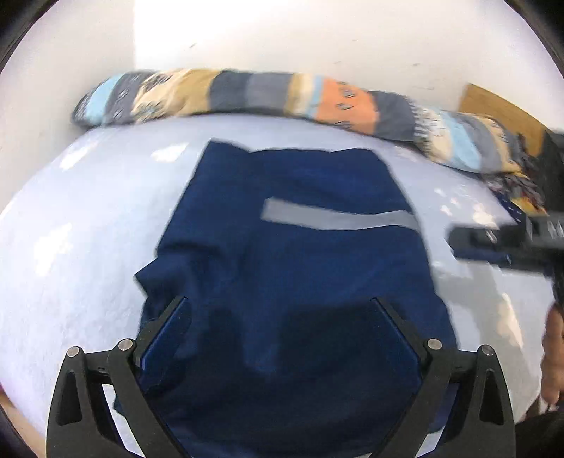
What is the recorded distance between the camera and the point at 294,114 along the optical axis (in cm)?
53.8

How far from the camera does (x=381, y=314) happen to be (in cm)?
8.8

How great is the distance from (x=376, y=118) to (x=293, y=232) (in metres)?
0.493

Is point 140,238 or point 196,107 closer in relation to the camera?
point 140,238

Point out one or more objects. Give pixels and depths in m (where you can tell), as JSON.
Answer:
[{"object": "navy blue garment", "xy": [289, 254]}, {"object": "pale blue bed sheet", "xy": [71, 247]}, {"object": "long striped pillow", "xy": [282, 95], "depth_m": 0.496}]

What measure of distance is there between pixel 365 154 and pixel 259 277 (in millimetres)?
225

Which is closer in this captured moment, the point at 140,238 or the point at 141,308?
the point at 141,308

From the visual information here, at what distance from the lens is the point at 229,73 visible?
0.493 metres

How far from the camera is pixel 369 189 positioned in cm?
24.3

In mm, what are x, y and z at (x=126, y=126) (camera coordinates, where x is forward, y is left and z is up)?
(512, 516, 361)

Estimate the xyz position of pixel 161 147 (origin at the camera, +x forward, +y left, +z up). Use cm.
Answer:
(39.7, 26.6, 19.3)

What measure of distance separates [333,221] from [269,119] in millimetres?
440

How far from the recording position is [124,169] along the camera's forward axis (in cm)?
33.6

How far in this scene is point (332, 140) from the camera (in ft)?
1.560

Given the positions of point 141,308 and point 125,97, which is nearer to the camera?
point 141,308

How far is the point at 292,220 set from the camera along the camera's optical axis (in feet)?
0.703

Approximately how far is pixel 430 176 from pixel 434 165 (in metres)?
0.122

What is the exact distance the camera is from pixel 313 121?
55.2 cm
